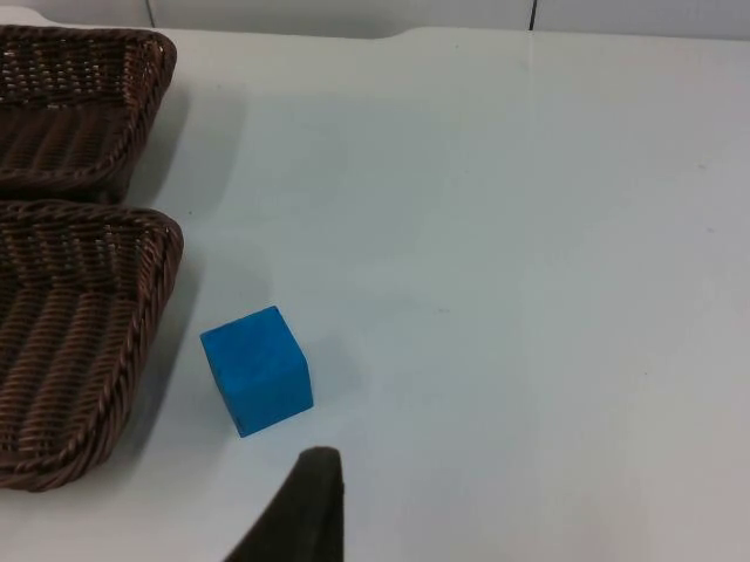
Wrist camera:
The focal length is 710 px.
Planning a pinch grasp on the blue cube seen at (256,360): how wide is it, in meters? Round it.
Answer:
0.05 meters.
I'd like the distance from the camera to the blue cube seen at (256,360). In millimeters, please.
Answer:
411 millimeters.
